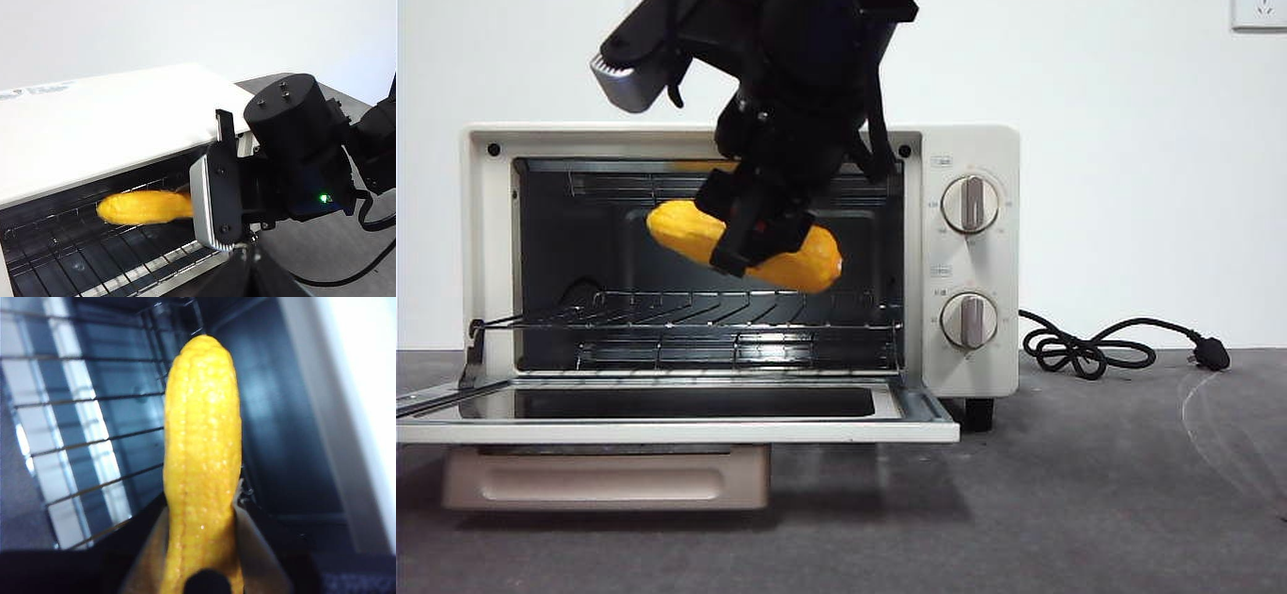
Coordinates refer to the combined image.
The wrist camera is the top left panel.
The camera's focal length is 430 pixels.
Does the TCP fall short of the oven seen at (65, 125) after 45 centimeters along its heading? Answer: no
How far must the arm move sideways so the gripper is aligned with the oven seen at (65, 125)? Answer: Around 7.2 inches to the left.
